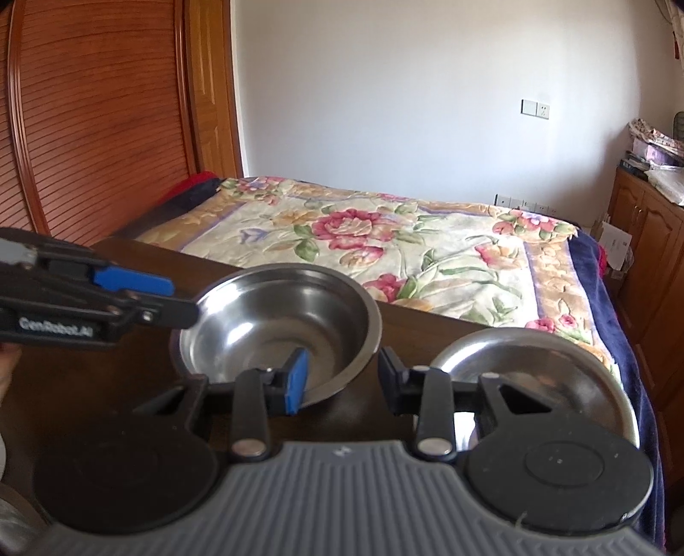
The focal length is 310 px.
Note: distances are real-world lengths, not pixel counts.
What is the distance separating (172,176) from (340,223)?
701mm

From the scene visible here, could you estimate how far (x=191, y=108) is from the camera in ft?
3.314

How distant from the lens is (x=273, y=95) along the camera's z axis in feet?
5.996

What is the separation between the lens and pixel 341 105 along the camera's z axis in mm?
1735

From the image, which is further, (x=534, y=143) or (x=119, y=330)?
(x=534, y=143)

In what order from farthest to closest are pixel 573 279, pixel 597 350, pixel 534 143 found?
pixel 534 143
pixel 573 279
pixel 597 350

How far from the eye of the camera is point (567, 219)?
5.113ft

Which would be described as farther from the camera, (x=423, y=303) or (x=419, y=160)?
(x=419, y=160)

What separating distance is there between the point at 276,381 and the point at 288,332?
0.103m

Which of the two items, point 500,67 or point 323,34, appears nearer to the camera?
point 500,67

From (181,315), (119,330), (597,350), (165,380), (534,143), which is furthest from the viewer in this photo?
(534,143)

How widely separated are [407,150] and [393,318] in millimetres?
1745

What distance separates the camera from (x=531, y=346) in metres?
0.164

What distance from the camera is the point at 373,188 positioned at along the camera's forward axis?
196.7 centimetres

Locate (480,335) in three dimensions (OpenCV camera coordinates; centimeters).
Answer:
(7.9, 3.2, 17.3)

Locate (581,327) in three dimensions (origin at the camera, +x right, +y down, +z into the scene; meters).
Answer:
(0.542, 0.106, 0.576)

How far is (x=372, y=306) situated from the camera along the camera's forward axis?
0.179m

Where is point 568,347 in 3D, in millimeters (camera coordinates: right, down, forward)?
(136, 41, 156)

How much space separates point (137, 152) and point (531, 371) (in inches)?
47.76

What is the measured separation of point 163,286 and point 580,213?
2.069 metres

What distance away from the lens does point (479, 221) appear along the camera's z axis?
1.004m

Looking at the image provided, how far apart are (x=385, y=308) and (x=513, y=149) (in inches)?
67.96

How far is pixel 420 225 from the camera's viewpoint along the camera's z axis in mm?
1006
